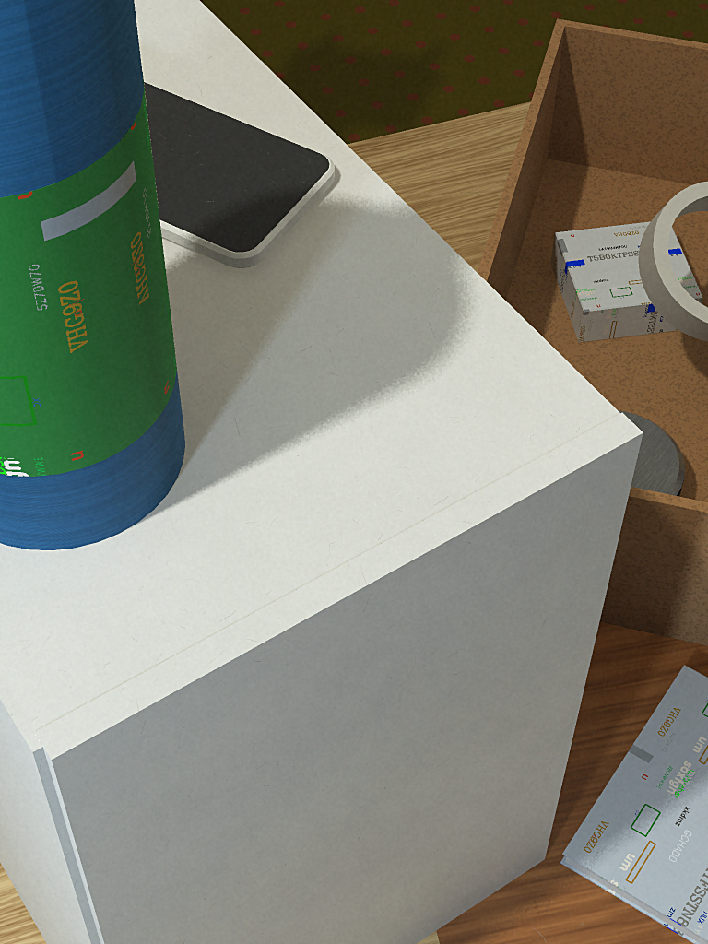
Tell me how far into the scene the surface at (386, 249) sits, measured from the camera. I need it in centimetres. 63.0 cm
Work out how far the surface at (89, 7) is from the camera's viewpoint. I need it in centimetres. 39.4 cm
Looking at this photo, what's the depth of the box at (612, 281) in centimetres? 106.5 cm
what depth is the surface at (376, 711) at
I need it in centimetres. 59.9 cm
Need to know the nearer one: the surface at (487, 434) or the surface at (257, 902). the surface at (487, 434)
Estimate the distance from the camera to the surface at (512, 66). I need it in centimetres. 225.5 cm
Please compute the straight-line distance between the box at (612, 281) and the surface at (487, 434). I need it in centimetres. 52.3 cm
